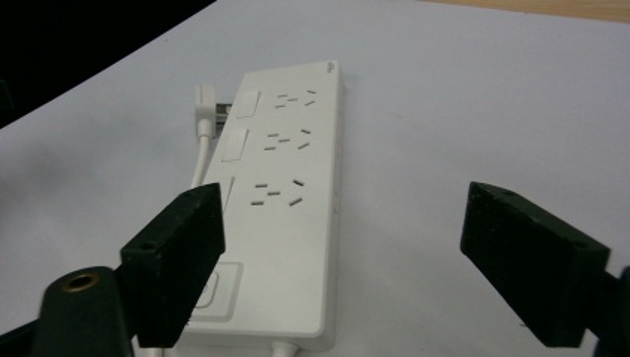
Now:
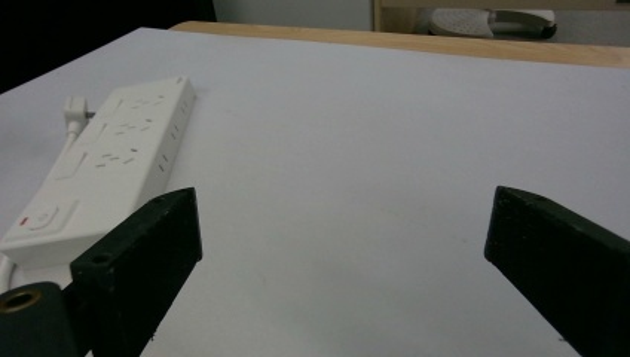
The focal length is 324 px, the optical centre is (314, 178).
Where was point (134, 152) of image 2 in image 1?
[300, 186]
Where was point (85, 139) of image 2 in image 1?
[227, 152]
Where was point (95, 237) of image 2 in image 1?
[278, 336]
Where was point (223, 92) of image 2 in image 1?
[380, 84]
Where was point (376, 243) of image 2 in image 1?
out of view
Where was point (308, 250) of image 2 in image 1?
out of view
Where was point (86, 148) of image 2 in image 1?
[232, 167]
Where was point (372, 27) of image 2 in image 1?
out of view
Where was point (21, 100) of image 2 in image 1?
[134, 74]
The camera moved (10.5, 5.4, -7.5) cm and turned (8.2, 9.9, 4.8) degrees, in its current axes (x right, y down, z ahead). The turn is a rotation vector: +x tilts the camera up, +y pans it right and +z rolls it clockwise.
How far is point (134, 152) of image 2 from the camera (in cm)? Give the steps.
Same point in image 1: (300, 186)
Lens distortion: small
With the camera's turn undone = (300, 186) rotated by (-8.2, -9.9, -4.8) degrees = (245, 237)
Disparity in x = 245 − 134 = 111 px
Pixels from centre = 245 − 314 = -69 px
Depth = (focal length × move right − pixels from centre × move ahead) / disparity = (324 × 10.5 − (-69) × (-7.5)) / 111 = (3402 − 517.5) / 111 = 2884.5 / 111 = 26.0 cm
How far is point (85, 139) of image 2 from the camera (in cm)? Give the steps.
Same point in image 1: (227, 152)
Lens distortion: small
With the camera's turn undone = (227, 152) rotated by (-8.2, -9.9, -4.8) degrees = (163, 209)
Disparity in x = 163 − 85 = 78 px
Pixels from centre = 163 − 314 = -151 px
Depth = (focal length × move right − pixels from centre × move ahead) / disparity = (324 × 10.5 − (-151) × (-7.5)) / 78 = (3402 − 1132.5) / 78 = 2269.5 / 78 = 29.1 cm
